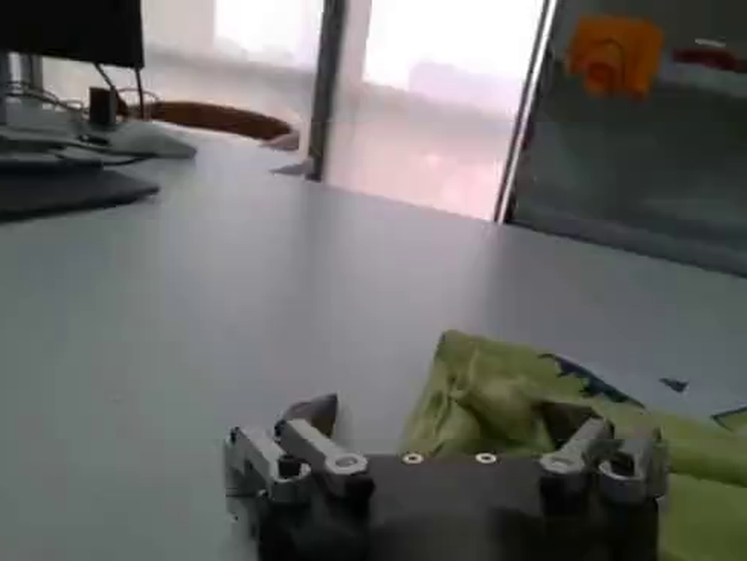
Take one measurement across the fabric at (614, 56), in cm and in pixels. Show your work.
True span ≈ 18.2 cm
Endpoints: (569, 49), (657, 64)
Span in pixels = √((657 - 569)² + (64 - 49)²) = 89 px
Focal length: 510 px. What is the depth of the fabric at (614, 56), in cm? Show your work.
Distance from the camera = focal length · true span / span in pixels = 510 · 18.2 / 89 = 104.3 cm
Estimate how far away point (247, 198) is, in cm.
54.1
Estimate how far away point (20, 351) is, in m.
0.22
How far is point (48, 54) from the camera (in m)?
0.77
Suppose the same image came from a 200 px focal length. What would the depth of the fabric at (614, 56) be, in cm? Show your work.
Distance from the camera = focal length · true span / span in pixels = 200 · 18.2 / 89 = 40.9 cm
